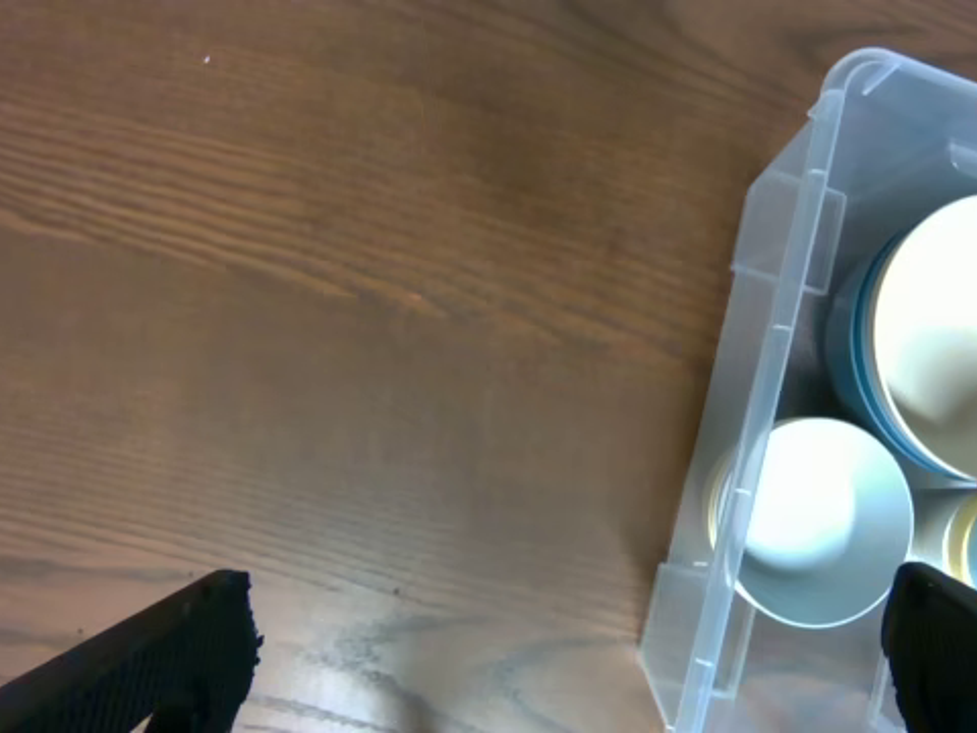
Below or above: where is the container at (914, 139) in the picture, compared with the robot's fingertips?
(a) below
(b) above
b
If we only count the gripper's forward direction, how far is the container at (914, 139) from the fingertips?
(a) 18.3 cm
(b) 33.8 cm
b
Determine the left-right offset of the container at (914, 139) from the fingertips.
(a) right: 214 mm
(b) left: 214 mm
a
